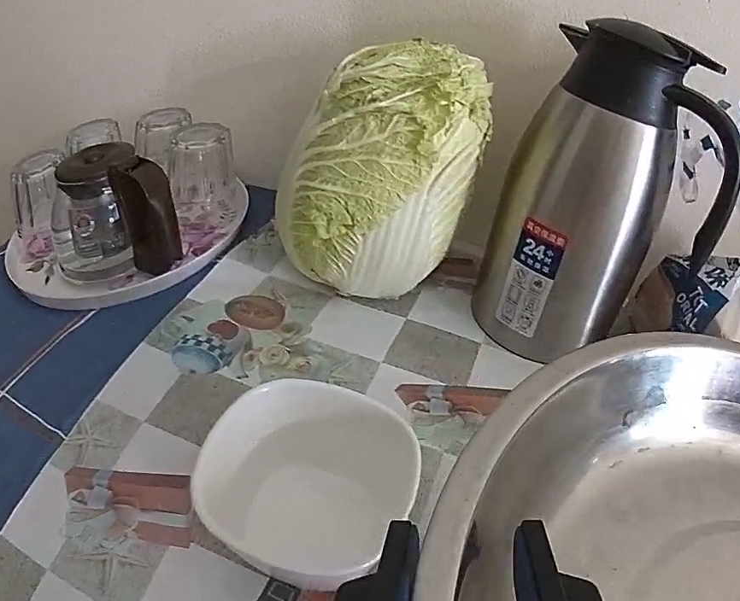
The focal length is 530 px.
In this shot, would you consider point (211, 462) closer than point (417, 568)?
No

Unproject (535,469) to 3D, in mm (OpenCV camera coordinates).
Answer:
(43, 44, 126)

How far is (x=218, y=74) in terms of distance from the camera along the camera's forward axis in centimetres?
53.9

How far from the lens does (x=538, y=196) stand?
13.95 inches

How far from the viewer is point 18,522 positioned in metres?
0.260

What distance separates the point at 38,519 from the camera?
265 millimetres

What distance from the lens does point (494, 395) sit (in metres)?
0.375

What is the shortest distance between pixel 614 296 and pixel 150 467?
1.172 ft

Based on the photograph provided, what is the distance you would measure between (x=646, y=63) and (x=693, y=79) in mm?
137

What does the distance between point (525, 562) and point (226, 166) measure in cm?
50.1

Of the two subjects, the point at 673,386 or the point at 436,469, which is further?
the point at 436,469

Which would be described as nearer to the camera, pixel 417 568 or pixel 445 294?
pixel 417 568

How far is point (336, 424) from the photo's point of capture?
0.969ft

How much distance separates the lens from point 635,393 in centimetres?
14.5

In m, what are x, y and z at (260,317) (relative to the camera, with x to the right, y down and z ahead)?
(-0.090, 0.011, 0.422)

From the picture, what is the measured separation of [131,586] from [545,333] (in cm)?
34.3

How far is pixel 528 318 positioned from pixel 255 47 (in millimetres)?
398

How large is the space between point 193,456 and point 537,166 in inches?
11.91

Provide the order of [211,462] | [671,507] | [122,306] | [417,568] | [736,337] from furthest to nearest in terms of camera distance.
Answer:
[122,306] > [736,337] > [211,462] > [671,507] > [417,568]

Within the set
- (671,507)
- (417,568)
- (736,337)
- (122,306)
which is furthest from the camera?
(122,306)

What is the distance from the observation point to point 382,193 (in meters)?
0.359

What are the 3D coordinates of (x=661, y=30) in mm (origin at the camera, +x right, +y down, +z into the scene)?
(231, -248, 359)

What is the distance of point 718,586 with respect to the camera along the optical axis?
114mm
